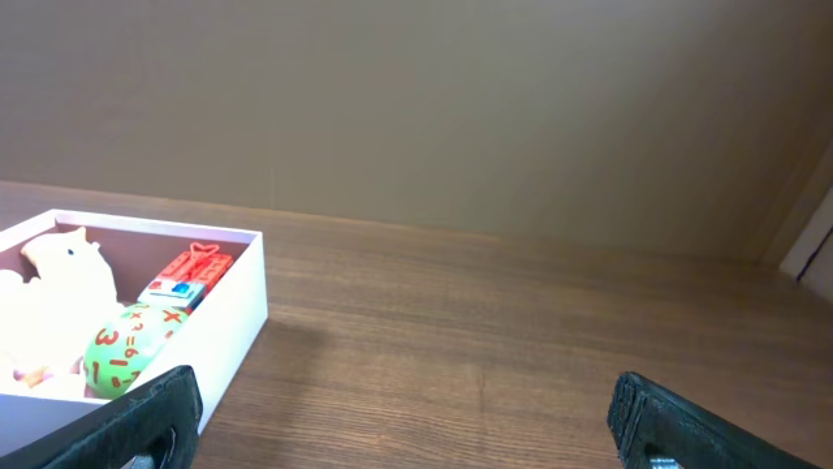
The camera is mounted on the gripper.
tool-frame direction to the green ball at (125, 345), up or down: down
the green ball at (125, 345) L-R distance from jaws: 17 cm to the left
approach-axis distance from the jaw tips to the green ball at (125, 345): 12 cm
